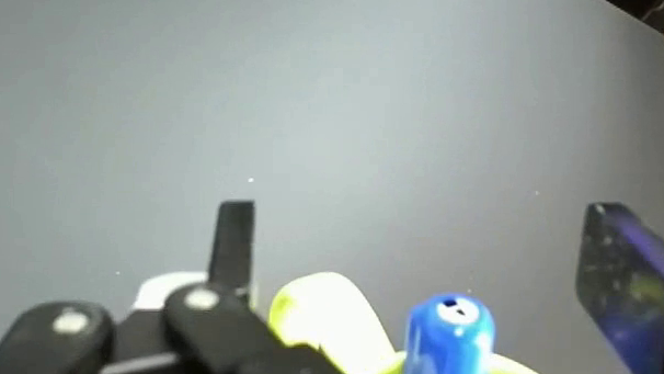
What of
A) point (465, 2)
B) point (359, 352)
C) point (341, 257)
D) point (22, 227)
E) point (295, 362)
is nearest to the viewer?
point (295, 362)

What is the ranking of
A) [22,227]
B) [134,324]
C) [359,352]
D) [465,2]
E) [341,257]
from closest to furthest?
1. [134,324]
2. [359,352]
3. [22,227]
4. [341,257]
5. [465,2]

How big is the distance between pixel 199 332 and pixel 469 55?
29.0 centimetres

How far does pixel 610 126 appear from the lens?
0.38 meters

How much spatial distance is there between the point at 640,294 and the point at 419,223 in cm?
18.7

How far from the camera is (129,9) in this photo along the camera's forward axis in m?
0.35

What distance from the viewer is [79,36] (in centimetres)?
33.8

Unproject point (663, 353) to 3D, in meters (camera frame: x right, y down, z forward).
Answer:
(0.054, 0.027, 0.137)

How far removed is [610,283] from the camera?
0.16 metres

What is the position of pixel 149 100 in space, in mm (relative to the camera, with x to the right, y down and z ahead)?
(-77, -36, 331)

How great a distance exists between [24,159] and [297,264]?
0.11m

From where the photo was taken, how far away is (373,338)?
22.0cm

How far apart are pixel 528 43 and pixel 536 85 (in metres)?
0.02

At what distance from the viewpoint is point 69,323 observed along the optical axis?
0.11 m

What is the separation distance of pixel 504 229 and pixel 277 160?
0.10m

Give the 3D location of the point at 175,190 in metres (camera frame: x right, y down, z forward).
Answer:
(-0.062, 0.001, 0.315)

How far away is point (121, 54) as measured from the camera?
0.34 m

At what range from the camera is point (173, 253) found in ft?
0.99

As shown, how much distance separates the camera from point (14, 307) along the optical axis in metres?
0.28

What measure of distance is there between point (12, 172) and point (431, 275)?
16.8 cm

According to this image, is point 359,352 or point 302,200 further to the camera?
point 302,200

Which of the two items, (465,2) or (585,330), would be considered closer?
(585,330)

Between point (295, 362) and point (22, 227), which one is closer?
point (295, 362)
